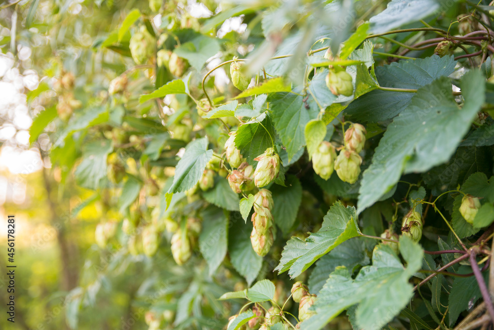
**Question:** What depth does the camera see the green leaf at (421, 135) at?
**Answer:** 9.6 inches

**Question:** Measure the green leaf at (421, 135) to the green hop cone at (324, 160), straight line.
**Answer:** 2.7 inches

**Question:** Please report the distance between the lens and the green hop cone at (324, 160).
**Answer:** 10.6 inches

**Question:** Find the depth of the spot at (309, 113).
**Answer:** 11.9 inches

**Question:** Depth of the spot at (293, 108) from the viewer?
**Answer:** 12.2 inches

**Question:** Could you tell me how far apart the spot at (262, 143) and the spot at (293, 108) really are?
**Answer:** 1.9 inches

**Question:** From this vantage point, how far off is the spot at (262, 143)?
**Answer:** 13.4 inches

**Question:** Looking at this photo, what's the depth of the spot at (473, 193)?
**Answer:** 12.4 inches

